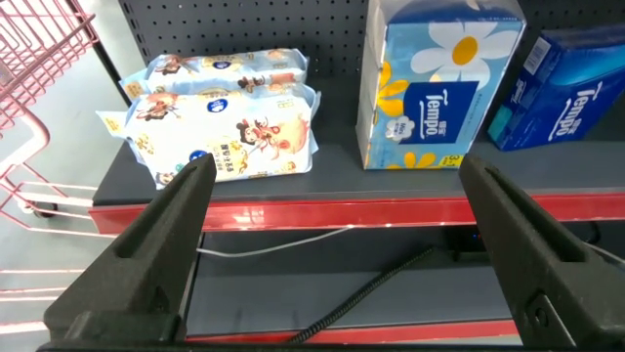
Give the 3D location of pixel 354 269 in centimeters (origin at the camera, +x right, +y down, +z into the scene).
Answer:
(10.1, 22.4, 78.1)

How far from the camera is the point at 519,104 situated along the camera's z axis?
42.6cm

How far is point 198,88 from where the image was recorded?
1.406ft

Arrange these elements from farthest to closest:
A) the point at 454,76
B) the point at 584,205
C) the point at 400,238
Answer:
the point at 400,238, the point at 584,205, the point at 454,76

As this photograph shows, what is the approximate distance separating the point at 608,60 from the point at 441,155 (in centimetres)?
21.3

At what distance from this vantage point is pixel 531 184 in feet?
1.404

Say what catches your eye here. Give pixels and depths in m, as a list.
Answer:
- dark blue pack (566,88): 0.400 m

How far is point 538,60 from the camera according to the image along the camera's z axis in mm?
391

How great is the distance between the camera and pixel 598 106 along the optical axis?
0.438m

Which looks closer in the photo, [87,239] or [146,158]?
[146,158]

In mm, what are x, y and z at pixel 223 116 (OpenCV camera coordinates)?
(-100, -66, 360)

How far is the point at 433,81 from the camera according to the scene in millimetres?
340

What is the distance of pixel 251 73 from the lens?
429 mm

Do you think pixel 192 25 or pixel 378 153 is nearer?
pixel 378 153

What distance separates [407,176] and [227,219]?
0.244 metres

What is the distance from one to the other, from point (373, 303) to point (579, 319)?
705 mm

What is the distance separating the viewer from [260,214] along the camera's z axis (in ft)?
1.357

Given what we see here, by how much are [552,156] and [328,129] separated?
0.325 meters
